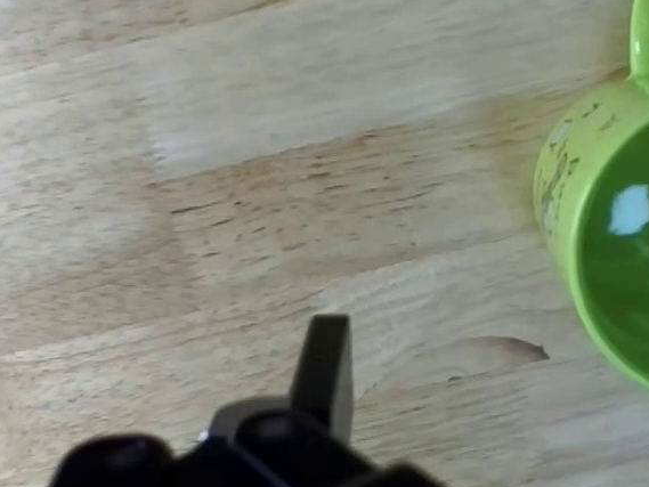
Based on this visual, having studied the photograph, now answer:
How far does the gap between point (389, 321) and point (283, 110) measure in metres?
0.09

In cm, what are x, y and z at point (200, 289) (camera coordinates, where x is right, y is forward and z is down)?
(-4.7, 33.0, 1.8)

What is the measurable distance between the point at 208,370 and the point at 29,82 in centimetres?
12.6

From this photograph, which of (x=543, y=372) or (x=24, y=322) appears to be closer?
(x=543, y=372)

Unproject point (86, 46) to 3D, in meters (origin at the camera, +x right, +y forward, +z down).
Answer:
(-0.085, 0.314, -0.071)

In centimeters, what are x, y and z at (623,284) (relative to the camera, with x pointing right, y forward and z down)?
(10.5, 28.5, 1.5)

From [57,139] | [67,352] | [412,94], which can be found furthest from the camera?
[67,352]

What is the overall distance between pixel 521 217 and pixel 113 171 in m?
0.15

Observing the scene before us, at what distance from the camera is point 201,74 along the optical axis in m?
0.31

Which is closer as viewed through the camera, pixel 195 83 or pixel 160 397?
pixel 195 83

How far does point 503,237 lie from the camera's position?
1.014 feet

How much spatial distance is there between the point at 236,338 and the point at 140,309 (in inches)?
1.52

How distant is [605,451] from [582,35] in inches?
6.39

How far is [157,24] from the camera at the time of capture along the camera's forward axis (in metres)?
0.31

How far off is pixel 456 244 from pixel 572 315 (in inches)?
2.07

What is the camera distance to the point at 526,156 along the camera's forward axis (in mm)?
301

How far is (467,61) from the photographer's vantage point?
11.63 inches

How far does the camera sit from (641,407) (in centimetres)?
31.8

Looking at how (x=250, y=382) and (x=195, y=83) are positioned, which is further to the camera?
(x=250, y=382)

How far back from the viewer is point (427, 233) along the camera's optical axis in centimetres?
31.3

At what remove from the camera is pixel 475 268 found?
1.028ft

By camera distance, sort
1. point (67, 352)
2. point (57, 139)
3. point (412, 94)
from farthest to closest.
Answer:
point (67, 352) > point (57, 139) > point (412, 94)

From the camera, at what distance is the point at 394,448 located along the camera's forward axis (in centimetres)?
33.6
